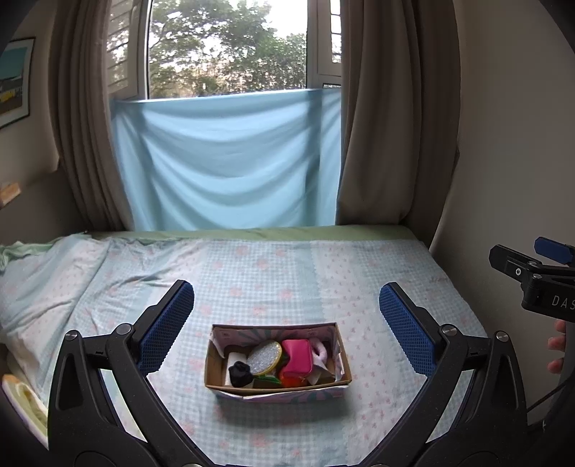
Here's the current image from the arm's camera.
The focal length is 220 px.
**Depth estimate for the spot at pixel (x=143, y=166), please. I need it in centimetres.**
Around 104.4cm.

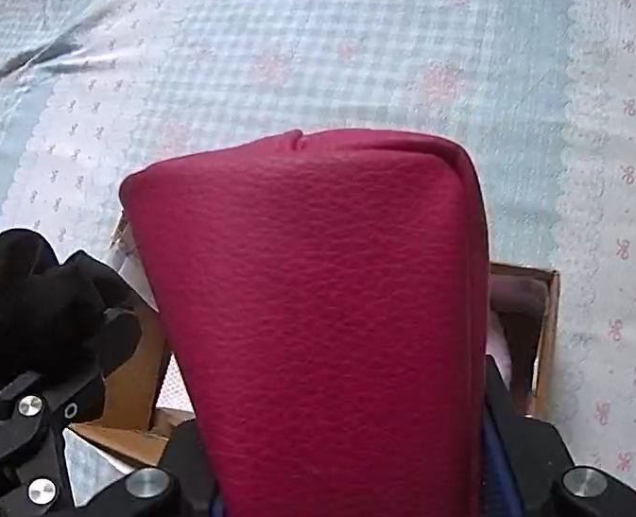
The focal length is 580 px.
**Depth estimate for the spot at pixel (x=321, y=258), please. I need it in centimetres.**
Around 8.4cm.

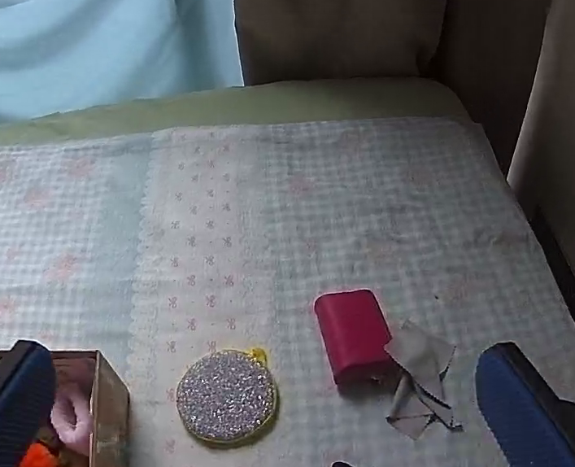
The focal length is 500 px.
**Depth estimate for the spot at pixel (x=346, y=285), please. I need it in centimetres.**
Around 61.4cm.

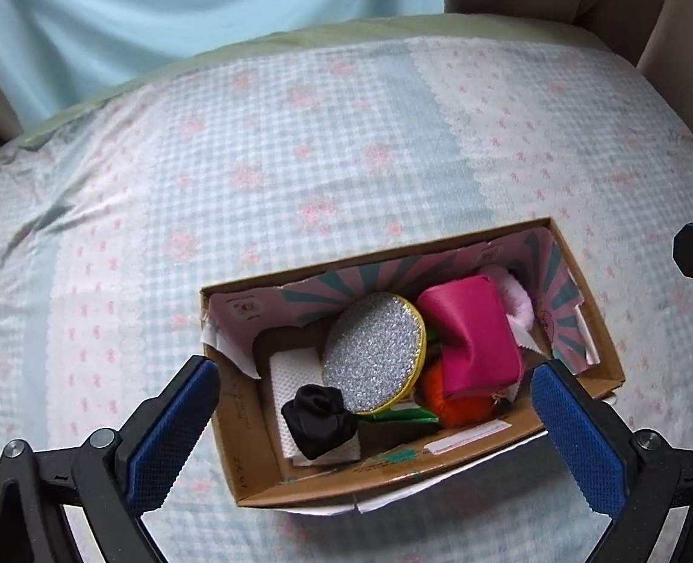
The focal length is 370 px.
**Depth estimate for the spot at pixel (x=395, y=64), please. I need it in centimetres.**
Around 53.0cm.

